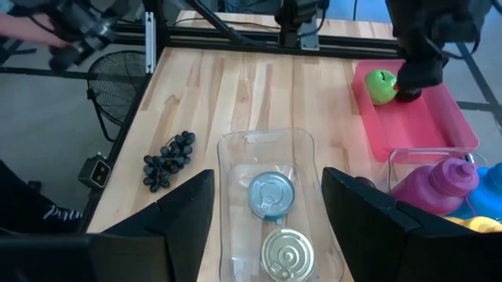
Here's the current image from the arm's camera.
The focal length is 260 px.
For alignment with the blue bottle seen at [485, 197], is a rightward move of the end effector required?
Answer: Yes
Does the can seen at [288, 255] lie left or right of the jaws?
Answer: right
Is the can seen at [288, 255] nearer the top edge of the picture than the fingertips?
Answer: No
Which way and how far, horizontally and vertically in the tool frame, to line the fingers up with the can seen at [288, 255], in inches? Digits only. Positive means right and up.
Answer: [1.9, -10.0]
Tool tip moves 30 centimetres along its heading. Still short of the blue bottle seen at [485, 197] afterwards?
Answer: No
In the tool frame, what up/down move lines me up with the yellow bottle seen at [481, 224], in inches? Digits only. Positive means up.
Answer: -5.5
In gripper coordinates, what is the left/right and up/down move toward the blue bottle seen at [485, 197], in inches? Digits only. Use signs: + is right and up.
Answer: [12.6, -5.7]
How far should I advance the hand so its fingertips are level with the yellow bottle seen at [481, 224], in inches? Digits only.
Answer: 5.7
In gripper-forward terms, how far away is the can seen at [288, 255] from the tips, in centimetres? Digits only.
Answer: 21.3
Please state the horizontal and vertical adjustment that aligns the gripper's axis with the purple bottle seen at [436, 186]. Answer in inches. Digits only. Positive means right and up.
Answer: [9.7, -5.0]
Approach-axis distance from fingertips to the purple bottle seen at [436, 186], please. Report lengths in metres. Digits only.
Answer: 0.206
